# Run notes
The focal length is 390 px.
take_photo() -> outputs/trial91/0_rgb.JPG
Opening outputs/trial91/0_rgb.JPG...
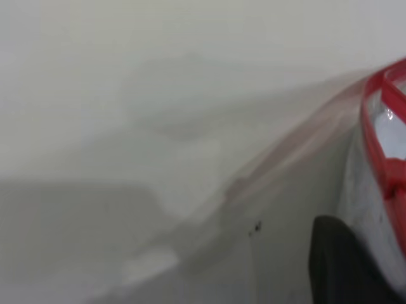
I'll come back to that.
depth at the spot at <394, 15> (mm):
262
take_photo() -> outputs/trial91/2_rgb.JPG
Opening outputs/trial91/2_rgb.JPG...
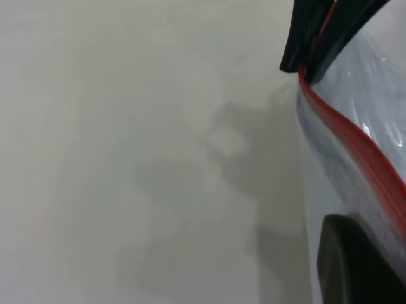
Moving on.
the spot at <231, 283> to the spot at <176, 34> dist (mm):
301
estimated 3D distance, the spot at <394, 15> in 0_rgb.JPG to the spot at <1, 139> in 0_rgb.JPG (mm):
249
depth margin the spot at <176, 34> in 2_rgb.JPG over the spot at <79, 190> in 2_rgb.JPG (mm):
129
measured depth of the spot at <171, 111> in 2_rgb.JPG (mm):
382
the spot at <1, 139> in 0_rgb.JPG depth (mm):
160
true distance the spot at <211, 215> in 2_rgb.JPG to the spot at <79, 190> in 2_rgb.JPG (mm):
115
